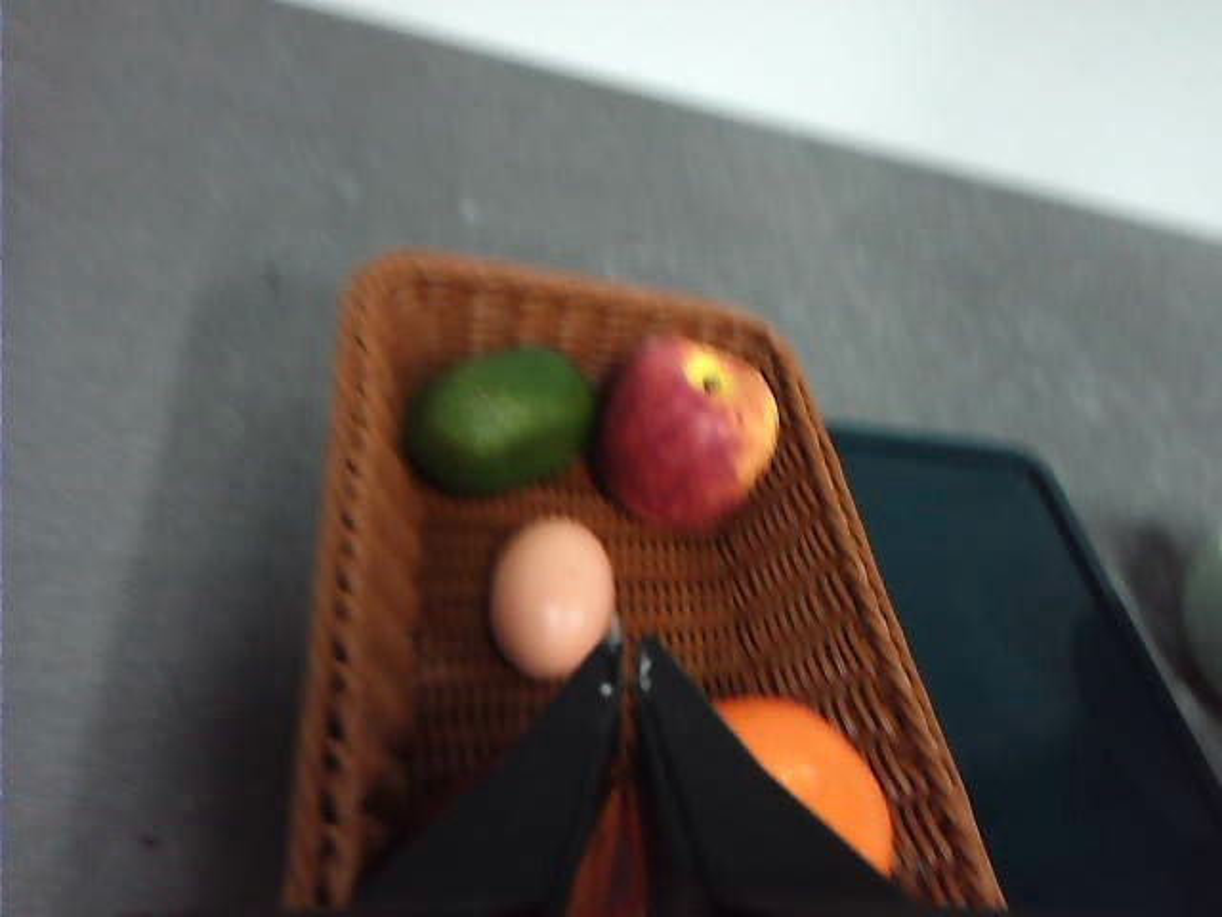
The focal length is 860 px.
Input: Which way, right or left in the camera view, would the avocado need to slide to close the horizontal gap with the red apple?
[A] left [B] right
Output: B
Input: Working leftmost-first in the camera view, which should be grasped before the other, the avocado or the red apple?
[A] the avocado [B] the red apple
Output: A
